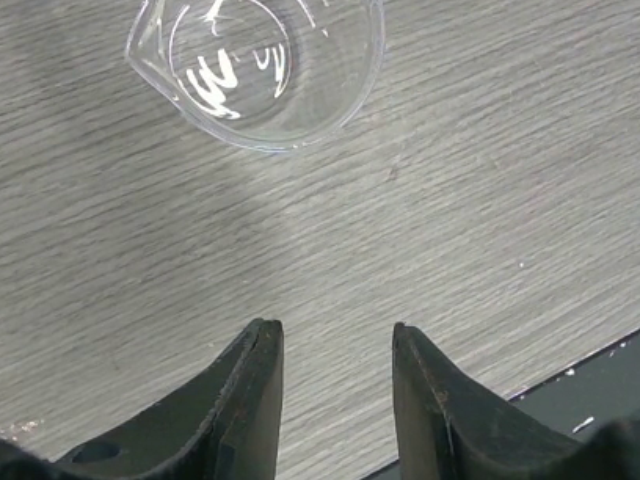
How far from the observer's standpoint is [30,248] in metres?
0.206

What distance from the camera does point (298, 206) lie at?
229 mm

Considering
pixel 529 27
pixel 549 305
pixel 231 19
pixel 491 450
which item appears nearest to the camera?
pixel 491 450

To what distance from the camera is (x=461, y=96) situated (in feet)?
0.786

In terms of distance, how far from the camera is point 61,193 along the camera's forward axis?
0.206 m

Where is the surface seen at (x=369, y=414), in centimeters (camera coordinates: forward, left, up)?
(25.2, -2.1, -7.2)

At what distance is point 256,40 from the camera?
21.5 cm

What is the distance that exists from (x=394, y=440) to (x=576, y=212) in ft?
0.414

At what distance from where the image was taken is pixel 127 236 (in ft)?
0.700

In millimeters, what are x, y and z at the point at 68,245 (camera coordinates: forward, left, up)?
(209, 84, -2)

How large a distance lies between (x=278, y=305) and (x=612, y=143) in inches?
6.33

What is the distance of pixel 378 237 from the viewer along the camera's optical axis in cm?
24.0

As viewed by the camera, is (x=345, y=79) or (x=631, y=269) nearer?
(x=345, y=79)

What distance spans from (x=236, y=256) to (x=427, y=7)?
0.116m

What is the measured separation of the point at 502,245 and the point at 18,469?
0.240m

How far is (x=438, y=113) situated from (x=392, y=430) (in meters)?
0.131

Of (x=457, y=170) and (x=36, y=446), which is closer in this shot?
(x=36, y=446)

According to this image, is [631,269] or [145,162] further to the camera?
[631,269]

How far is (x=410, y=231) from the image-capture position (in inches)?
9.57

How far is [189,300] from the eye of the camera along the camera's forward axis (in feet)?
0.732

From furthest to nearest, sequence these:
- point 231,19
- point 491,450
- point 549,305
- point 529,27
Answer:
1. point 549,305
2. point 529,27
3. point 231,19
4. point 491,450

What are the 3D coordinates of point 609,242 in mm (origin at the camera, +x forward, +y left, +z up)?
(272, -131, -1)

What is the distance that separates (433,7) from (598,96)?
3.32 inches
